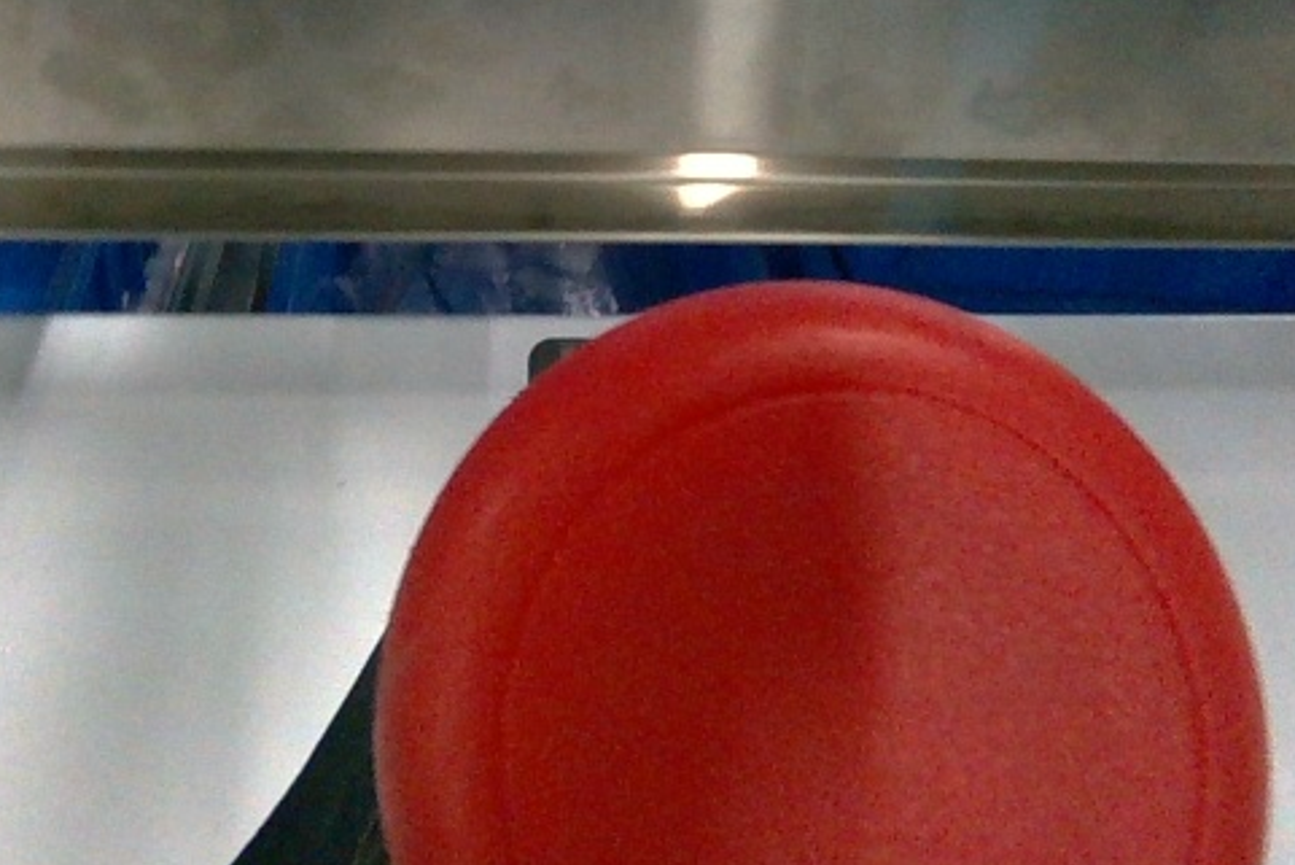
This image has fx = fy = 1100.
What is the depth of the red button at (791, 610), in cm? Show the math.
Actual size ≈ 4.8 cm
Opposite edges: (394, 610), (1237, 610)
Apparent size = 1237 − 394 = 843 px
Distance from the camera = focal length × actual size ÷ apparent size = 1100 × 4.8 ÷ 843 = 6.3 cm
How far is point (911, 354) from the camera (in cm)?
6.1
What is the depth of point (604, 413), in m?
0.063
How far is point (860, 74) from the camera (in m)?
0.280
